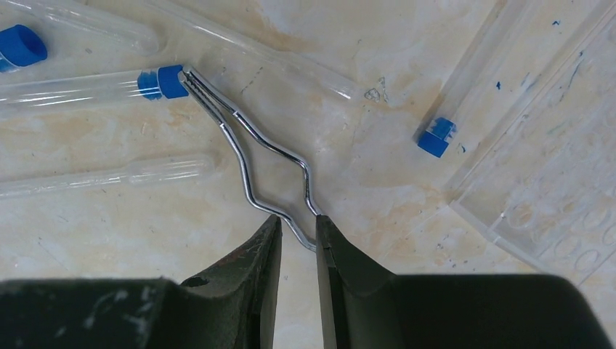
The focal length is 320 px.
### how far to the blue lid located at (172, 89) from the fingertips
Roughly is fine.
0.08m.

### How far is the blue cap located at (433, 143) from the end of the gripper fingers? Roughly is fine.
0.07m.

